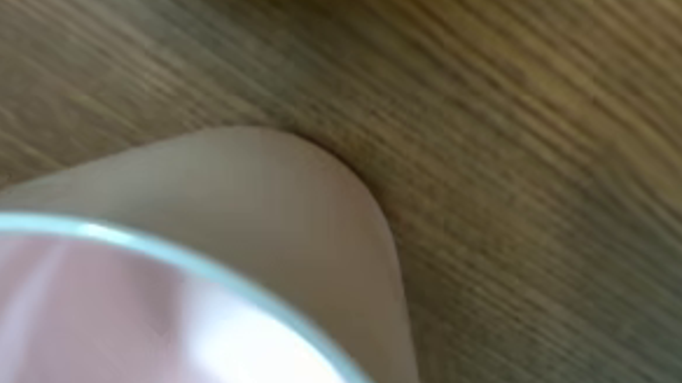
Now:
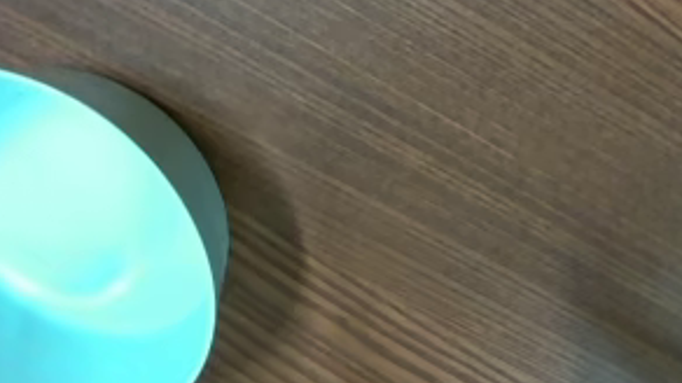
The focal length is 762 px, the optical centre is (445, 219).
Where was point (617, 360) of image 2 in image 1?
out of view
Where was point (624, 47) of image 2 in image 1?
out of view
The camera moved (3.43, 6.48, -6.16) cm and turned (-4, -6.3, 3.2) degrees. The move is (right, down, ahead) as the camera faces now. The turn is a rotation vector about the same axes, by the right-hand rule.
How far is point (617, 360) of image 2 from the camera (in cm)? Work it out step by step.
Same point in image 1: out of view, so can't triangulate
Estimated depth ≈ 26.0 cm
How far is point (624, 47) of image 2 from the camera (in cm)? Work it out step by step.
Same point in image 1: out of view, so can't triangulate
Estimated depth ≈ 21.9 cm
